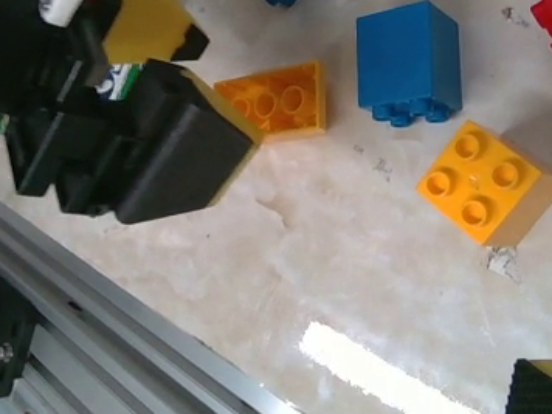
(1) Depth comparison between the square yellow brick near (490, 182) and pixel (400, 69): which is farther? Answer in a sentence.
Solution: For the square yellow brick near (490, 182) versus pixel (400, 69), the deeper object is pixel (400, 69).
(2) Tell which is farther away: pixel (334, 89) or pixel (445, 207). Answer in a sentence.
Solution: Of the pair pixel (334, 89) and pixel (445, 207), the one farther out is pixel (334, 89).
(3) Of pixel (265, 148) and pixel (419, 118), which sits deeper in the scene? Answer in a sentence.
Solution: Out of pixel (265, 148) and pixel (419, 118), the one further from the camera is pixel (265, 148).
